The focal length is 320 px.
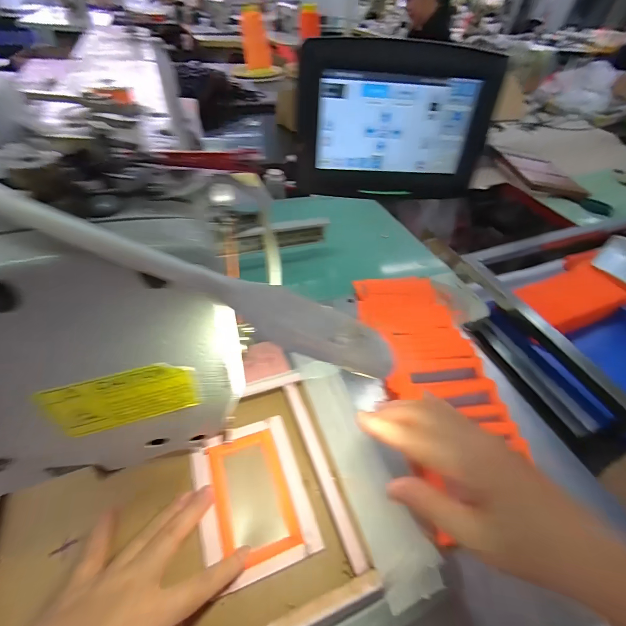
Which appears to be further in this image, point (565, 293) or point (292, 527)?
point (565, 293)

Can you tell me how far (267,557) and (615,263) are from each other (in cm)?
99.7

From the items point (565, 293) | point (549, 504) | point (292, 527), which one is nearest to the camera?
point (549, 504)

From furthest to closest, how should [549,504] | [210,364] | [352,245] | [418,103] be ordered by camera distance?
1. [352,245]
2. [418,103]
3. [549,504]
4. [210,364]

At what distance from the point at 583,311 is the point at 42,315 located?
3.088ft

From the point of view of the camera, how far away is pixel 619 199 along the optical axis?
1.112 m

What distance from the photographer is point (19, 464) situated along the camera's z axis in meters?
0.164

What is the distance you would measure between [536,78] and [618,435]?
2.165 m

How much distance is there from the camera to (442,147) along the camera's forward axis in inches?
13.56

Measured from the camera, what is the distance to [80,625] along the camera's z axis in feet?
0.612

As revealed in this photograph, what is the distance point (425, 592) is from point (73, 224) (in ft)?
1.095

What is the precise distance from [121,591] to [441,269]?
63.1 cm

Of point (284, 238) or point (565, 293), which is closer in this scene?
point (284, 238)

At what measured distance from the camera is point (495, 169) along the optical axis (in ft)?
3.641

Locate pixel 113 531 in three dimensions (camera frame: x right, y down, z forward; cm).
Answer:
(-16.2, 17.7, 25.9)

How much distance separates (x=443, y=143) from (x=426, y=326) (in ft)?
0.711

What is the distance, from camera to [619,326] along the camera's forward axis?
695 mm

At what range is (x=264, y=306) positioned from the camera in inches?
5.24

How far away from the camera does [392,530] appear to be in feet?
0.938

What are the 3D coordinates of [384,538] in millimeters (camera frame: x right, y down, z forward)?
(63, 198, 281)

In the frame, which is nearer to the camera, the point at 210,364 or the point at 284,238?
the point at 210,364

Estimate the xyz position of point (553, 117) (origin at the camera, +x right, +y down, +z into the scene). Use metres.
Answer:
(1.102, -0.894, 1.467)

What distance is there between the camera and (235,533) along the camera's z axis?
266 mm
